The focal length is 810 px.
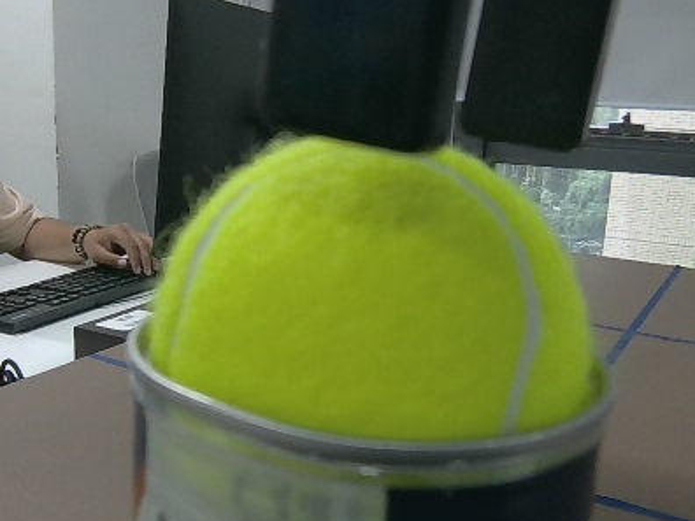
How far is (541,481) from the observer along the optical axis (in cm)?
12.5

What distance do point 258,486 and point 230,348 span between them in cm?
2.1

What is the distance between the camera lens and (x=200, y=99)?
1009 mm

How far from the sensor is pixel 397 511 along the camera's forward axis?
11.8 cm

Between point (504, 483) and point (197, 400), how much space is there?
1.87 inches

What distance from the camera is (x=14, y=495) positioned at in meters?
0.485

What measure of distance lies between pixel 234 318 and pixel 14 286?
4.277ft

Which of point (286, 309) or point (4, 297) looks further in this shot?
point (4, 297)

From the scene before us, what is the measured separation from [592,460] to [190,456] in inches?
2.59

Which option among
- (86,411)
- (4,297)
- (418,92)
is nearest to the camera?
(418,92)

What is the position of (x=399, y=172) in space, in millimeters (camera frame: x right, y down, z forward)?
(8, -14, 127)

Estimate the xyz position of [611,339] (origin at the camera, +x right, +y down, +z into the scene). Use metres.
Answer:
(0.272, 0.082, 0.855)

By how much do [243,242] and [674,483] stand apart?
0.506 meters

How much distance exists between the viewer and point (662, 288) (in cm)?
108.9

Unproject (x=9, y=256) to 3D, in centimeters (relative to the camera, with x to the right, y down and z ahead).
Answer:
(-63.9, -0.7, 151.3)

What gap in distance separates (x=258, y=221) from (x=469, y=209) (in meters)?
0.033

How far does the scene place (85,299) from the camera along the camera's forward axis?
3.925ft

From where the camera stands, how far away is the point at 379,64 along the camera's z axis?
11.3 cm

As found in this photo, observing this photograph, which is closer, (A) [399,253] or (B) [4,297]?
(A) [399,253]

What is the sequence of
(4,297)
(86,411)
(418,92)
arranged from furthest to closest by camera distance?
1. (4,297)
2. (86,411)
3. (418,92)

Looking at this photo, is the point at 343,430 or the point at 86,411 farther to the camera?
the point at 86,411

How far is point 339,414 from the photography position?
0.397 ft

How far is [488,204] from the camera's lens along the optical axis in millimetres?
130
